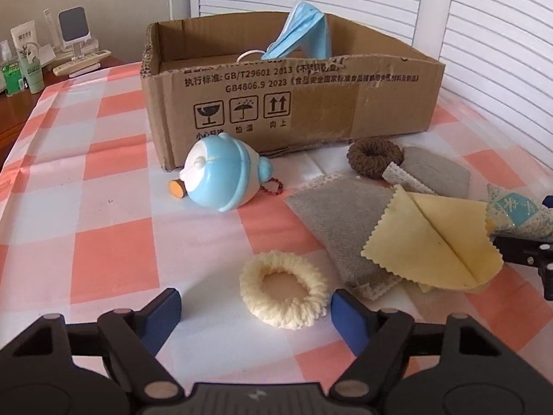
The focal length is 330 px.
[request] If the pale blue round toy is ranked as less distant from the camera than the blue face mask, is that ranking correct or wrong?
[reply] correct
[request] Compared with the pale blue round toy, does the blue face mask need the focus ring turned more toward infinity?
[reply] yes
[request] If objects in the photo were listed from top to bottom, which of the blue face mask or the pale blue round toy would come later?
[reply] the pale blue round toy
